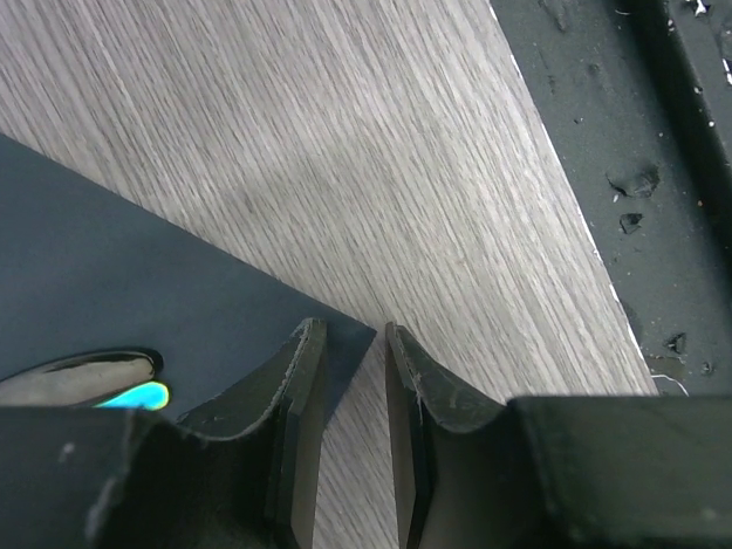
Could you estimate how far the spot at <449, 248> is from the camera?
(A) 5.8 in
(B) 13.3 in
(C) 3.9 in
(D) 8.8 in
(A)

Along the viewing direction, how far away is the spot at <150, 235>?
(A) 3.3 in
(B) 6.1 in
(B)

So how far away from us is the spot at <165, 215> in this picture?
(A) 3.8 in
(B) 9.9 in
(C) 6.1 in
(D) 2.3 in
(C)

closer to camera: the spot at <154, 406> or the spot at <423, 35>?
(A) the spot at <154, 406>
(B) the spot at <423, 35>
(B)

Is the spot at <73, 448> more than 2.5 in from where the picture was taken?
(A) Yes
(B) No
(B)

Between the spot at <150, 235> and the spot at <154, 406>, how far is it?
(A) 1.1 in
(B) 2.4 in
(B)

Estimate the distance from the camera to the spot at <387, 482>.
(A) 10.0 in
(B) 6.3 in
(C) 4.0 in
(B)

